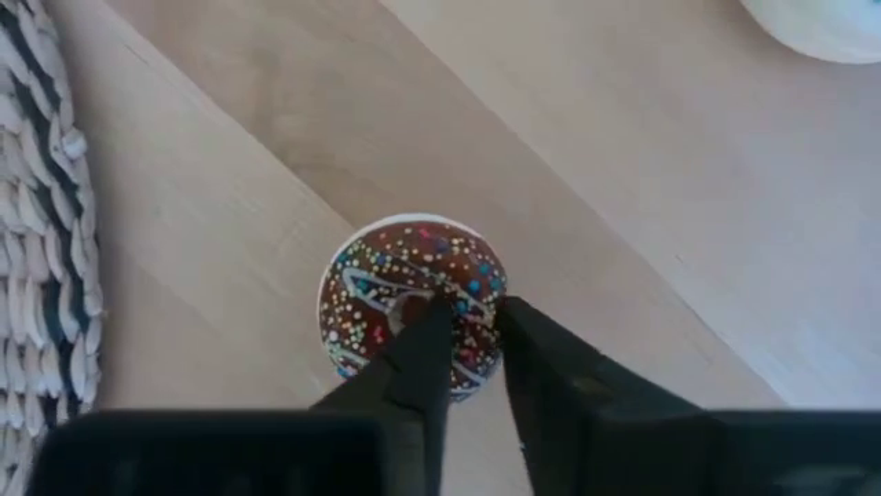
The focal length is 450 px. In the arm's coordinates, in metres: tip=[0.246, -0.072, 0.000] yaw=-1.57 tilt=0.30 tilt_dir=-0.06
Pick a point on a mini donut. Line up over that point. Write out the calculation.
Mini donut: at (415, 255)
Going straight down, the gripper lands at: (482, 322)
Offset right in the picture ≈ -0.016 m
Offset up in the picture ≈ 0.017 m
Picture right, in the arm's axes = (cos(yaw), sin(yaw)) = (cos(-1.57), sin(-1.57)) = (0.001, -1.000)
Picture up, in the arm's axes = (-sin(yaw), cos(yaw)) = (1.000, 0.001)
Move = offset right * picture right + offset up * picture up = -0.016 * (0.001, -1.000) + 0.017 * (1.000, 0.001) = (0.017, 0.016) m
Goal = tip + move = (0.246, -0.072) + (0.017, 0.016) = (0.263, -0.056) m
Length of the move = sqrt(0.017^2 + 0.016^2) = 0.023 m
Lined up already (within 0.02 m)? 0.023 >= 0.02, so no
